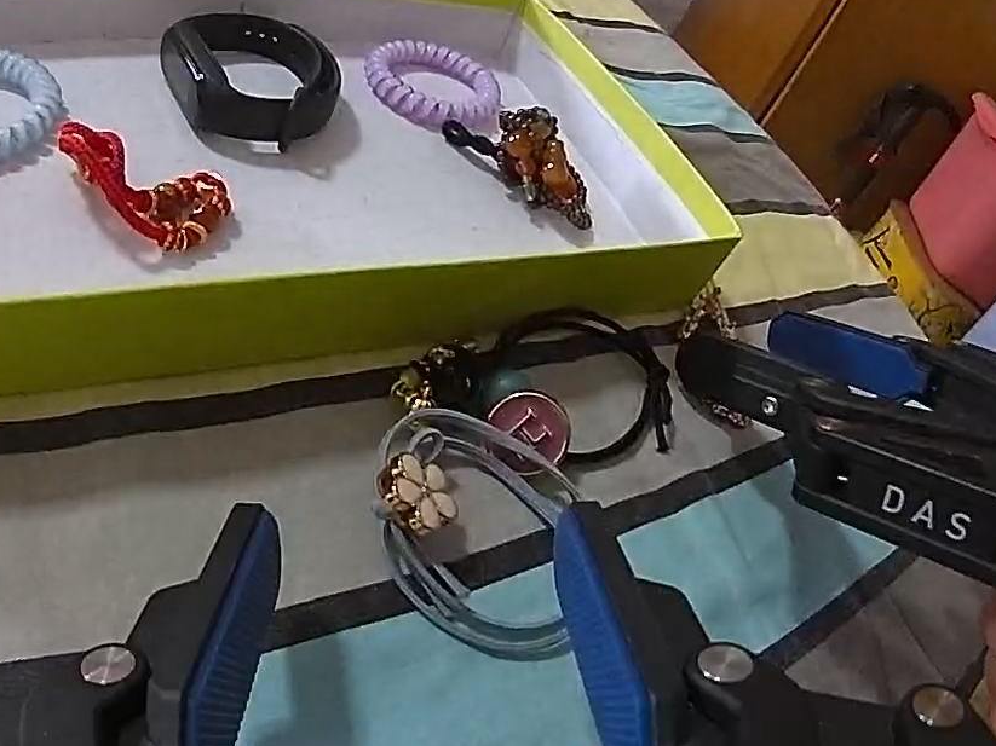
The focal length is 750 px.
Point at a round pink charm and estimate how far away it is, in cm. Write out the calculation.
Location: (535, 418)
Edges: (503, 399), (569, 442)
Apparent size = √((569 − 503)² + (442 − 399)²) = 79 px
Actual size ≈ 1.9 cm
Distance from the camera = focal length × actual size / apparent size = 750 × 1.9 / 79 = 18.0 cm
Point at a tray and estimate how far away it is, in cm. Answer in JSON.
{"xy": [367, 238], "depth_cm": 20.6}
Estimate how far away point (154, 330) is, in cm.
14.2
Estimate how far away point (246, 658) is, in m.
0.092
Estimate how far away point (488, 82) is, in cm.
27.5
